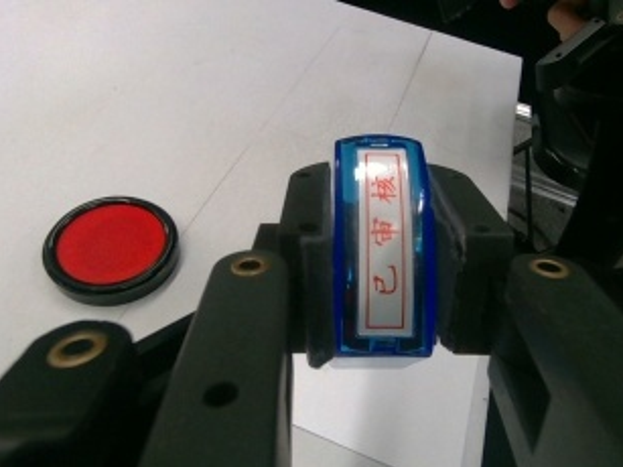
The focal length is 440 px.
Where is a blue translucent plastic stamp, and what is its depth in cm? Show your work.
Location: (384, 285)
Opposite edges: (384, 137), (384, 354)
Apparent span = 354 - 137 = 217 px
Actual span: about 5.2 cm
Distance from the camera = focal length * actual span / apparent span = 440 * 5.2 / 217 = 10.5 cm
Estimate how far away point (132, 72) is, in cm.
36.0
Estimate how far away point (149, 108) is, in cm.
33.6
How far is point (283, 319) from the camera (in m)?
0.07
